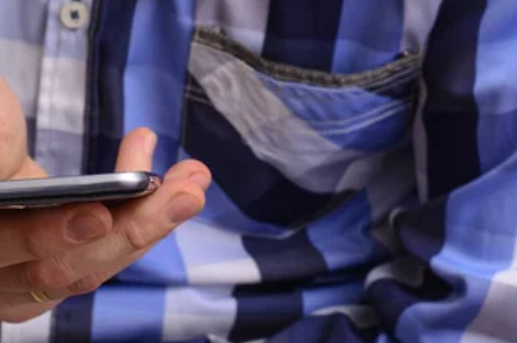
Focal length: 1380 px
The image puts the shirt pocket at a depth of 88.2 centimetres.
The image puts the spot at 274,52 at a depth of 86.3 centimetres.
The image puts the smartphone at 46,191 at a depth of 58.6 centimetres.
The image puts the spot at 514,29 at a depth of 81.4 centimetres.
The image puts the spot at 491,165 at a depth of 84.1 centimetres.
